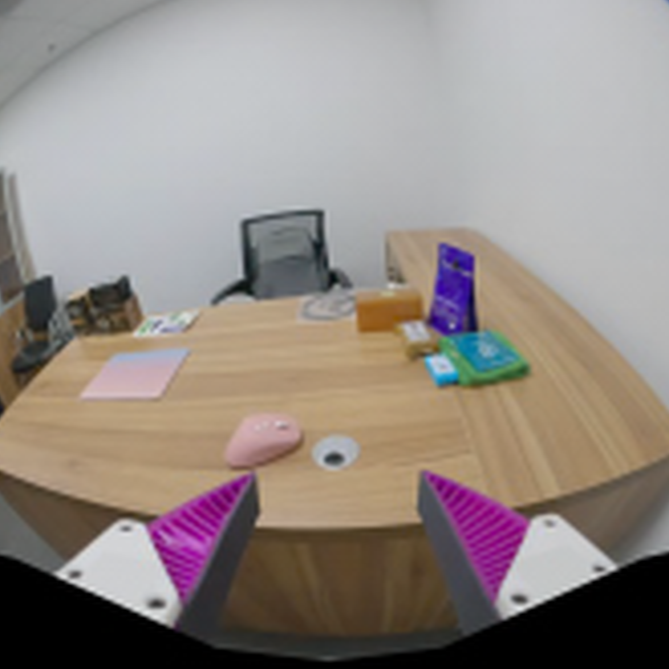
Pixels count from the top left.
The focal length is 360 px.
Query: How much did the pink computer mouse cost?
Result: Can't tell from the photo.
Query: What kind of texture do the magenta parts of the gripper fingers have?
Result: They have a ribbed texture with rows of parallel ridges.
Query: Estimate how far from the lens the pink mouse mat at (x=135, y=375) is.
Result: Approximately 29.5 inches.
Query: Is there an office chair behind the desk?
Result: Yes, there is an office chair behind the desk.
Query: What is the distance between the small round white grommet at (x=338, y=456) and the pink mouse mat at (x=135, y=375), measured point to point?
Result: Straight line: 21.6 inches.
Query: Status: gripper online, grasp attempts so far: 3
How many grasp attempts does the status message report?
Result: The status message reports 3 grasp attempts.
Query: Please compute the straight-line distance between the point at (x=484, y=358) and the purple box at (x=456, y=285).
Result: About 6.9 inches, straight-line.
